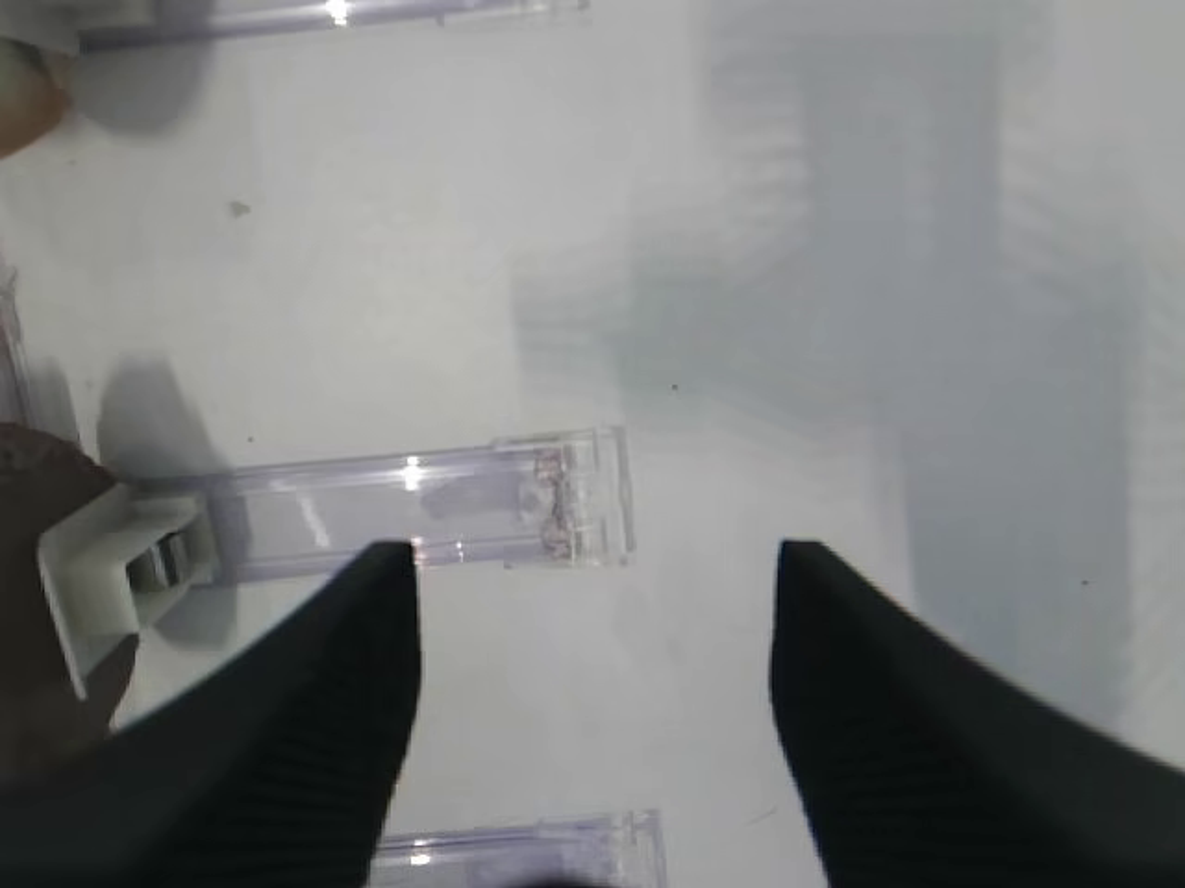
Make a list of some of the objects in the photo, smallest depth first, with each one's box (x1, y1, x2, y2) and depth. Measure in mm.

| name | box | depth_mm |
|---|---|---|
| brown round object | [0, 39, 70, 157] | 209 |
| brown round object | [0, 424, 135, 781] | 221 |
| clear plastic tube | [0, 257, 30, 426] | 255 |
| clear plastic tube | [137, 427, 633, 581] | 260 |

